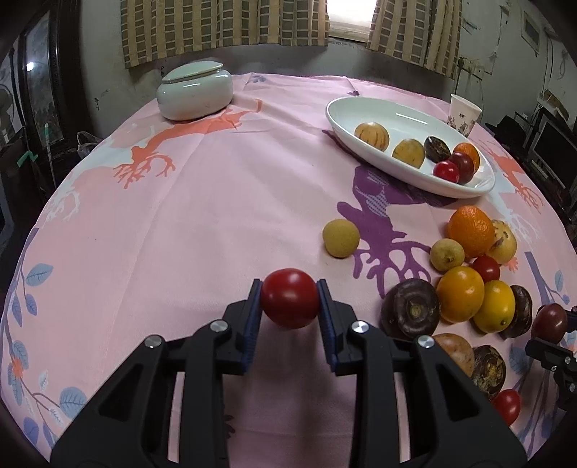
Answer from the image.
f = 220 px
<question>If the red tomato at pixel 289,295 stays put, which way does the paper cup go to reach it, right or left?</question>
<answer>left</answer>
<question>If someone dragged the yellow-green fruit at pixel 341,236 to the paper cup, would that drag bring the object closer to the camera or farther from it?</question>
<answer>farther</answer>
<question>To bring the yellow-green fruit at pixel 341,236 to the paper cup, should the robot move it toward the left or the right side of the image?</question>
<answer>right</answer>
